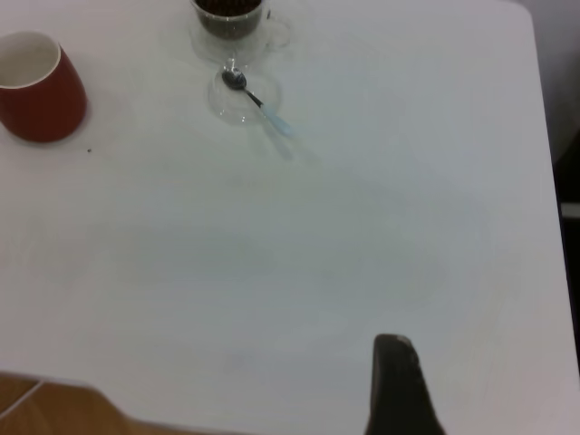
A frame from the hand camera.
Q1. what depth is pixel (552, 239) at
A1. around 580 millimeters

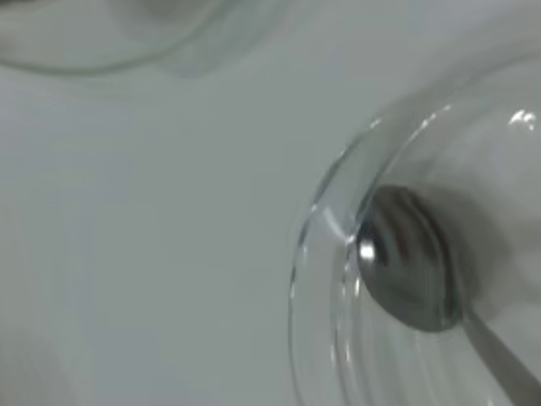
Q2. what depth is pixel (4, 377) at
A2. around 358 millimeters

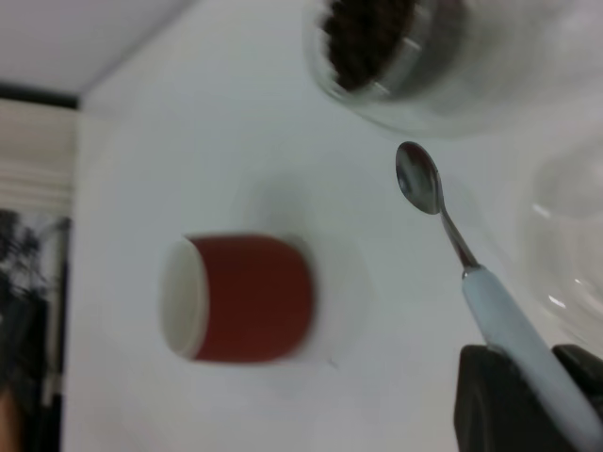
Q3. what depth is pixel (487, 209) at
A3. around 301 millimeters

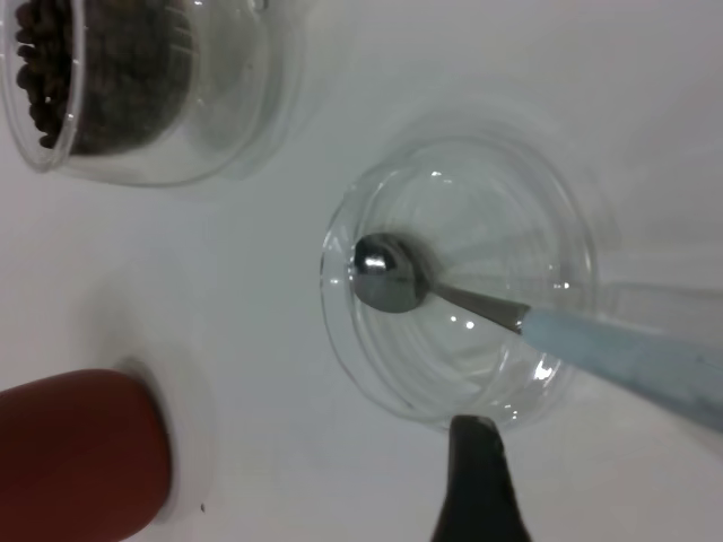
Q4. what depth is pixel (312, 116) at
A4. around 258 millimeters

